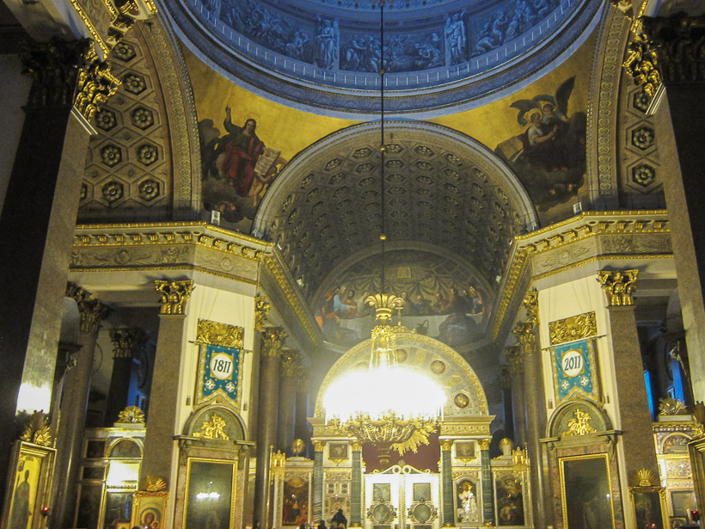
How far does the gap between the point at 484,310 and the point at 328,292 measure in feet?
19.4

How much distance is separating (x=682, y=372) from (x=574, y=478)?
517cm

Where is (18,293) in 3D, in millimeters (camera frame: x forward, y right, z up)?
(6939, -3382, -296)

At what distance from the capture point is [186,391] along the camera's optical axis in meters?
13.9

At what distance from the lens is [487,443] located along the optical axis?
17.2 meters

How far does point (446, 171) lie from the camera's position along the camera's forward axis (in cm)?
1922

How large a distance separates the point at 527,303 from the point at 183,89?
912cm

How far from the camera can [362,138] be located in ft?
58.9

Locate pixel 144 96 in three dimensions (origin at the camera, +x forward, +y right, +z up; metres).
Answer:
(14.79, -4.51, 3.65)

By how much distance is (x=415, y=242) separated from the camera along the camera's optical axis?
25457 millimetres

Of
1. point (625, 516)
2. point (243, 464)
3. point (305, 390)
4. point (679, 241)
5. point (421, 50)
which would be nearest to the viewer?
point (679, 241)

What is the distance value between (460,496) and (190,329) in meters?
8.10

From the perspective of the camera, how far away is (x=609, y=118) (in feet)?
47.6

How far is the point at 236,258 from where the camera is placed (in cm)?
1561

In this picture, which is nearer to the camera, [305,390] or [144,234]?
[144,234]

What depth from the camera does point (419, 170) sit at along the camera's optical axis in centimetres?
1977

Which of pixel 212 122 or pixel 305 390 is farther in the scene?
pixel 305 390

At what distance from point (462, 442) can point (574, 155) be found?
773cm

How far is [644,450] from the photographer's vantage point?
12.4 m

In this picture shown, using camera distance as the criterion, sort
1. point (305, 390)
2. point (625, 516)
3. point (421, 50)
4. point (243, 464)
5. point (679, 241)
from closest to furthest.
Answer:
point (679, 241), point (625, 516), point (243, 464), point (421, 50), point (305, 390)

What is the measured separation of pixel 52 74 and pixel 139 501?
328 inches

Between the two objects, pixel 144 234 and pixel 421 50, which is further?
pixel 421 50

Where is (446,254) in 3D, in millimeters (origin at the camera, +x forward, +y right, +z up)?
(25472, 3598, 395)
